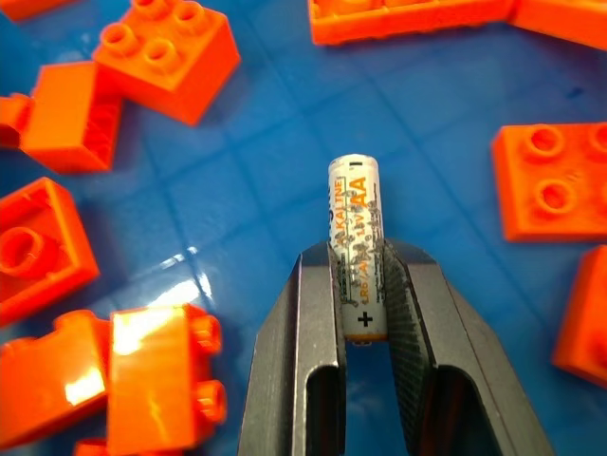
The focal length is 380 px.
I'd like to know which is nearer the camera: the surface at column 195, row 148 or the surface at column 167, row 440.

The surface at column 167, row 440

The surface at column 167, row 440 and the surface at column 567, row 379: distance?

About 9.7 centimeters

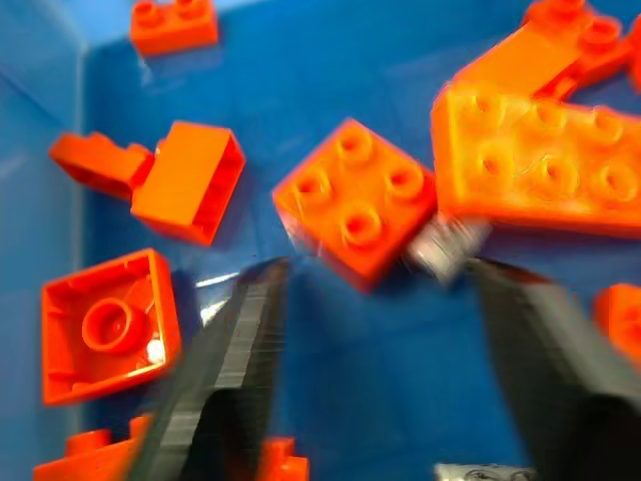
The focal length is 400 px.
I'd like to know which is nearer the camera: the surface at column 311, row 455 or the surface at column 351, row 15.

The surface at column 311, row 455

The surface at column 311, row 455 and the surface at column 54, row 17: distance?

About 18.1 centimeters

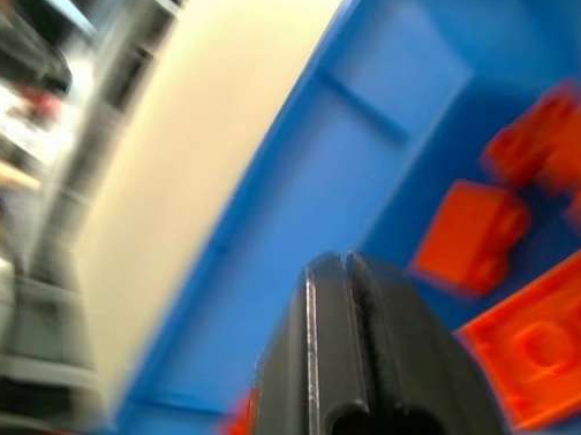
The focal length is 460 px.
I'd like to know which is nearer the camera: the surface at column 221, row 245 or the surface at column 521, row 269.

The surface at column 521, row 269

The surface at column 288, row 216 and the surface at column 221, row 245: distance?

About 3.1 centimeters

